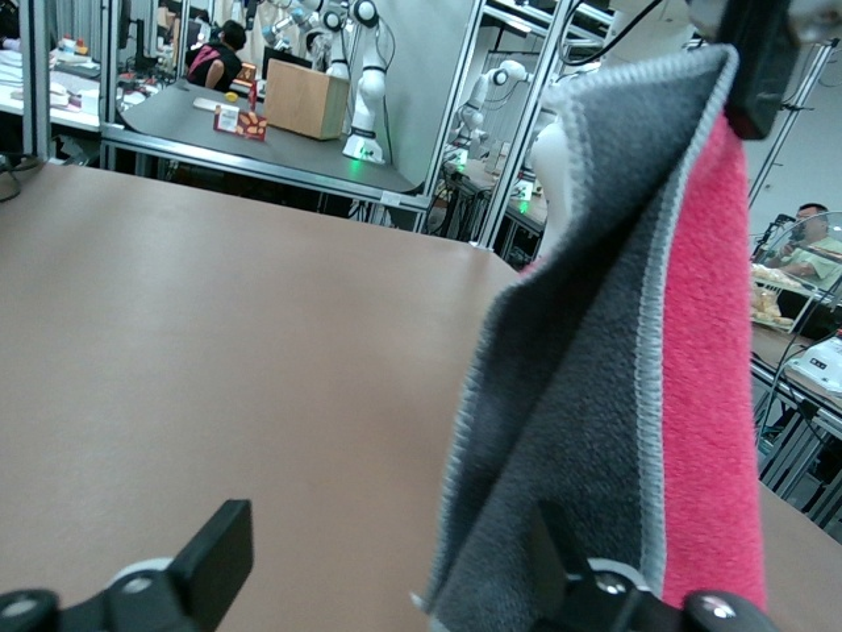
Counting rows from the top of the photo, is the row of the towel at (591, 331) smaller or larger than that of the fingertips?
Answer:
Smaller.
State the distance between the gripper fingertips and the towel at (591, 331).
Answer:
8.6 cm.
